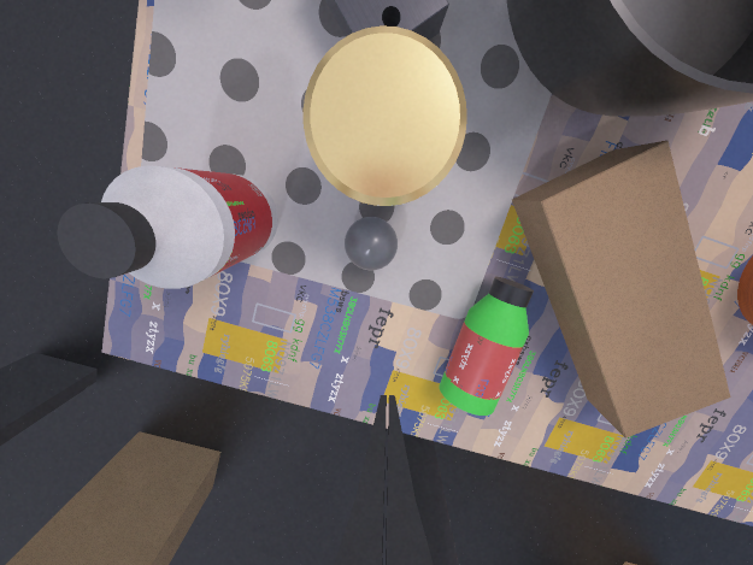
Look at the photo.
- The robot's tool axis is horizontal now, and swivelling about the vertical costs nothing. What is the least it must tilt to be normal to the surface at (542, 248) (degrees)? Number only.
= 0
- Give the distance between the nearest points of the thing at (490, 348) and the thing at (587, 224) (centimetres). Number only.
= 1.7
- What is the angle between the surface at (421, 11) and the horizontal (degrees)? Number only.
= 0
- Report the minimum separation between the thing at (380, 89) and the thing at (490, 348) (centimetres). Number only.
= 8.9
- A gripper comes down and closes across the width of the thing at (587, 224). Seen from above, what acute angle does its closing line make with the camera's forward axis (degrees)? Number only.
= 63
